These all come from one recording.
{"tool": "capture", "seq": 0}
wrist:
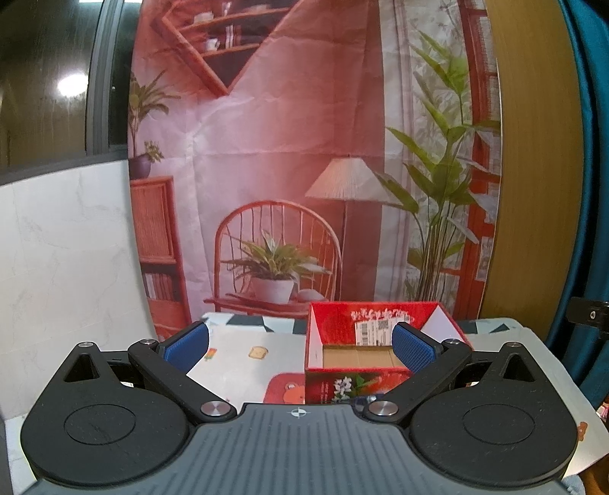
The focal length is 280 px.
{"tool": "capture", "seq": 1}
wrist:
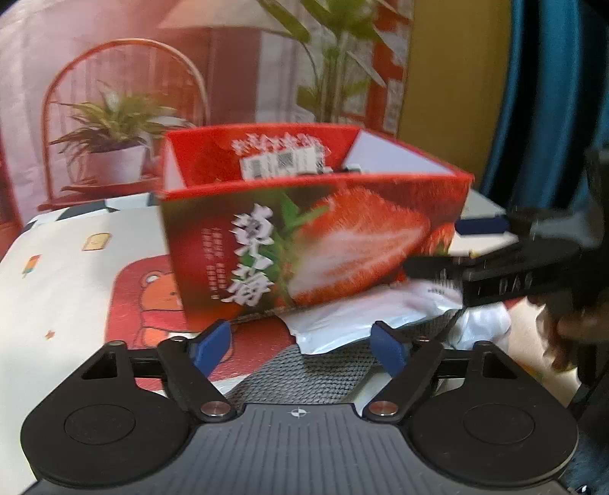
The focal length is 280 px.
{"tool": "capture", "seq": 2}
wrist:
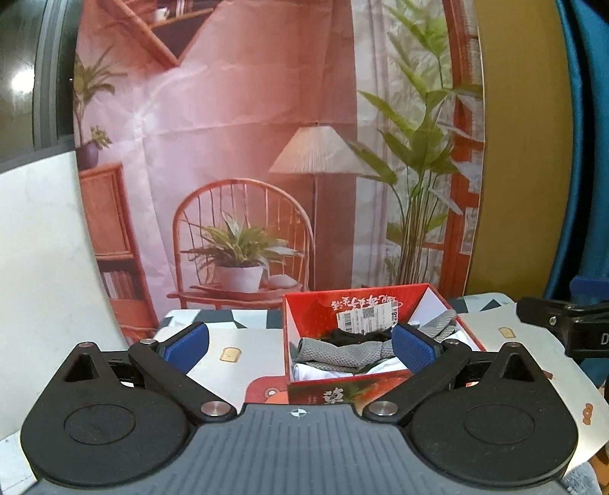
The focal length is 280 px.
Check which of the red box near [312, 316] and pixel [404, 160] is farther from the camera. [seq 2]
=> Pixel [404, 160]
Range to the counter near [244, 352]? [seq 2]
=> 57.0 centimetres
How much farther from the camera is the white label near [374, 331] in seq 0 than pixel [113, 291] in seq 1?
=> 37.3 centimetres
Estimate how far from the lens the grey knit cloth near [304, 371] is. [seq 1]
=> 18.0 centimetres
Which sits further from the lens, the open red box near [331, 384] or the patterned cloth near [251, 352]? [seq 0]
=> The patterned cloth
